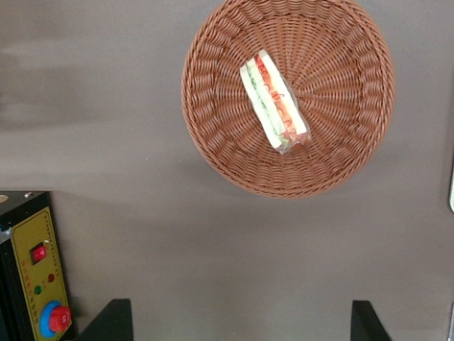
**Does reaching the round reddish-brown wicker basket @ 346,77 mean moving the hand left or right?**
right

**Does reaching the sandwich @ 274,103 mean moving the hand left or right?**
right

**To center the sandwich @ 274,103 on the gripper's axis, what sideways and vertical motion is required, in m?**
right 0.016 metres, up 0.105 metres

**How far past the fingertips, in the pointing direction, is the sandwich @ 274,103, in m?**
0.334 metres

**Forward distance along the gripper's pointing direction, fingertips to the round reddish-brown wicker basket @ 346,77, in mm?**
406 millimetres

